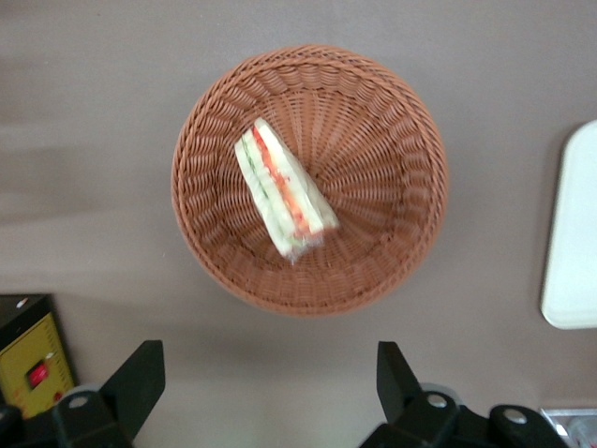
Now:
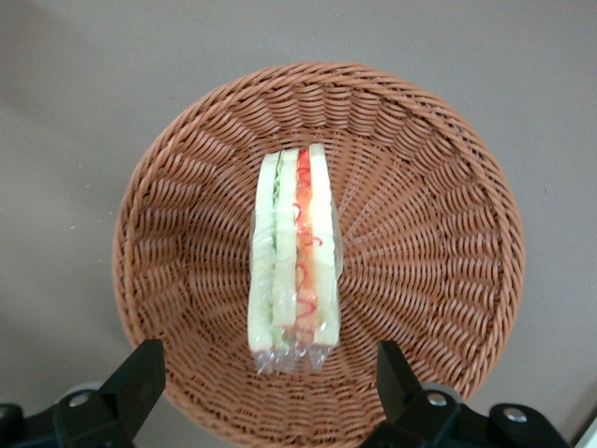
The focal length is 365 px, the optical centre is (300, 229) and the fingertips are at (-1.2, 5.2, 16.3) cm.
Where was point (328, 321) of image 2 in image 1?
[312, 219]
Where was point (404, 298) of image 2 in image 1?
[377, 195]
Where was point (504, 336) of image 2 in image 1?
[442, 204]
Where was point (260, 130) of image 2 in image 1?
[231, 118]
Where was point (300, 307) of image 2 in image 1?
[295, 220]
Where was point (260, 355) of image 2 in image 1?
[288, 256]
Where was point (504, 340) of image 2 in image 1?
[443, 206]
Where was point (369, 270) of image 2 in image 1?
[347, 182]
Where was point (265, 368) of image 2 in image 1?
[294, 259]
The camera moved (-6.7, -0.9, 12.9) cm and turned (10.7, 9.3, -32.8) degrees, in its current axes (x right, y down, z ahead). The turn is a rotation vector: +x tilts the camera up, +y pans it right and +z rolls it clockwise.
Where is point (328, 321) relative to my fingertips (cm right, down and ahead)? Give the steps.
Same point in image 1: (312, 219)
Lens distortion: small
Without the rotation = (312, 219) rotated by (-10.7, -9.3, 32.8) degrees = (240, 276)
Parallax in x = 240 − 328 = -88 px
Pixels from centre = 240 − 300 = -60 px
Depth = (focal length × move right − pixels from centre × move ahead) ÷ parallax = (365 × (-6.7) − (-60) × 12.9) ÷ (-88) = (-2445.5 − (-774)) ÷ (-88) = -1671.5 ÷ (-88) = 19.0 cm
Right of the camera = (x − centre x) × depth ÷ focal length = (328 − 300) × 19.0 ÷ 365 = 1.5 cm
Down from the camera = (y − centre y) × depth ÷ focal length = (321 − 229) × 19.0 ÷ 365 = 4.8 cm
Offset = (right, down, depth) − fingertips = (1.5, 4.8, 19.0) − (-1.2, 5.2, 16.3) = (2.7, -0.4, 2.7) cm
Between the fingers? no
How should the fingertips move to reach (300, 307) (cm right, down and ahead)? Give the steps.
Same point in image 1: (295, 220)
Lens distortion: small
Without the rotation = (295, 220) rotated by (-10.7, -9.3, 32.8) degrees = (224, 267)
Parallax in x = 224 − 300 = -76 px
Pixels from centre = 224 − 300 = -76 px
Depth = (focal length × move right − pixels from centre × move ahead) ÷ parallax = (365 × (-6.7) − (-76) × 12.9) ÷ (-76) = (-2445.5 − (-980.4)) ÷ (-76) = -1465.1 ÷ (-76) = 19.3 cm
Right of the camera = (x − centre x) × depth ÷ focal length = (300 − 300) × 19.3 ÷ 365 = 0.0 cm
Down from the camera = (y − centre y) × depth ÷ focal length = (307 − 229) × 19.3 ÷ 365 = 4.1 cm
Offset = (right, down, depth) − fingertips = (0.0, 4.1, 19.3) − (-1.2, 5.2, 16.3) = (1.2, -1.1, 3.0) cm
Between the fingers? no
